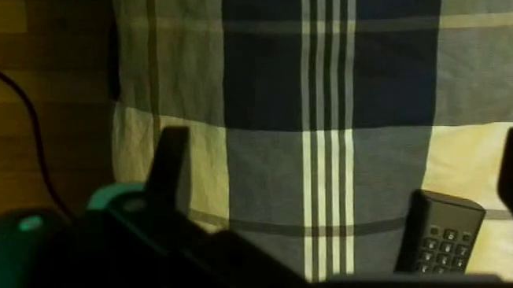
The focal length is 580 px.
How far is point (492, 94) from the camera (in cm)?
42.8
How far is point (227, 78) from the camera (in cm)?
43.7
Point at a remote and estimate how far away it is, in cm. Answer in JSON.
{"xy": [444, 216], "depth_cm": 43.5}
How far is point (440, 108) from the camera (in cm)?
42.7
